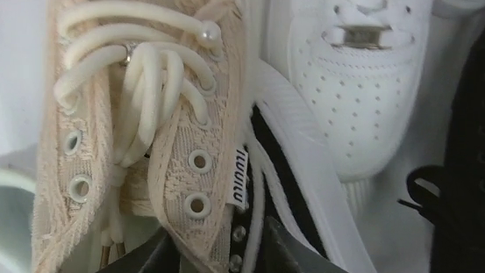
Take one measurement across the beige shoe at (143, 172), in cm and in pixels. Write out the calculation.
True size ≈ 7.1 cm
Opposite edges: (37, 166), (233, 178)
Apparent size = √((233 − 37)² + (178 − 166)²) = 196 px
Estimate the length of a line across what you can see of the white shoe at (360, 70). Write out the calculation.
True size ≈ 8.8 cm
Opposite edges: (268, 60), (419, 77)
Apparent size = √((419 − 268)² + (77 − 60)²) = 152 px
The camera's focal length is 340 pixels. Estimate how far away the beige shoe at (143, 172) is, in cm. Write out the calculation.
Depth = focal length × true size ÷ apparent size = 340 × 7.1 ÷ 196 = 12.3 cm
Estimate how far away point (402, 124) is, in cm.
19.6
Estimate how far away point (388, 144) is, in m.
0.20
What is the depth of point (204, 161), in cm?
12.8
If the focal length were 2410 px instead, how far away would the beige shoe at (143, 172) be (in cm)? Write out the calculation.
Depth = focal length × true size ÷ apparent size = 2410 × 7.1 ÷ 196 = 87.3 cm
